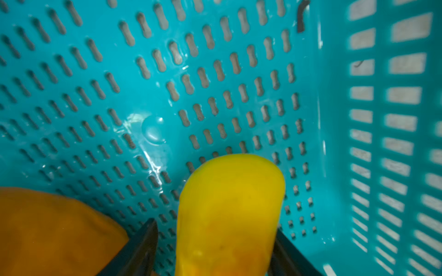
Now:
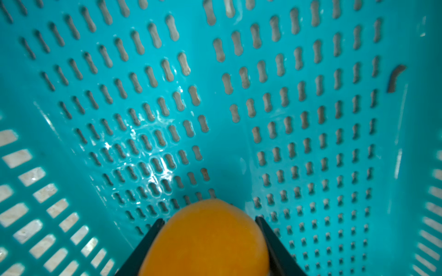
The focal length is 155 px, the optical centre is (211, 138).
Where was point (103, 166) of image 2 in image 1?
[16, 140]
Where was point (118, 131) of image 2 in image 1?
[22, 98]
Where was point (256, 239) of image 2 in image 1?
moved
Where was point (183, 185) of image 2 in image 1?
[110, 155]
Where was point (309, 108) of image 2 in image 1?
[222, 57]
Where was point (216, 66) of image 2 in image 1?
[110, 13]
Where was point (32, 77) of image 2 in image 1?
out of view
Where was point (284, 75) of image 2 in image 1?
[187, 20]
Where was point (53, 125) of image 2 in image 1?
out of view
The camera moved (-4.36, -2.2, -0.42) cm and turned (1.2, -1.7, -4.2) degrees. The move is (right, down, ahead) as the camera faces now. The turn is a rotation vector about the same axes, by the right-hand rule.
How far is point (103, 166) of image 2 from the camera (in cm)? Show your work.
Match in image 1: (16, 140)
Lens distortion: small
Without the rotation = (16, 140) rotated by (-1.2, 1.7, 4.2) degrees = (28, 130)
Disparity in x = 28 - 103 = -75 px
Pixels from centre = 28 - 211 = -183 px
Depth = (focal length * move right - pixels from centre * move ahead) / disparity = (155 * (-4.36) - (-183) * (-0.42)) / (-75) = (-675.8 - 76.86) / (-75) = -752.66 / (-75) = 10.0 cm
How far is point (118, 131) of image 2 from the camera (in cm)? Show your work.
Match in image 1: (22, 98)
Lens distortion: small
Without the rotation = (22, 98) rotated by (-1.2, 1.7, 4.2) degrees = (37, 90)
Disparity in x = 37 - 118 = -81 px
Pixels from centre = 37 - 211 = -174 px
Depth = (focal length * move right - pixels from centre * move ahead) / disparity = (155 * (-4.36) - (-174) * (-0.42)) / (-81) = (-675.8 - 73.08) / (-81) = -748.88 / (-81) = 9.2 cm
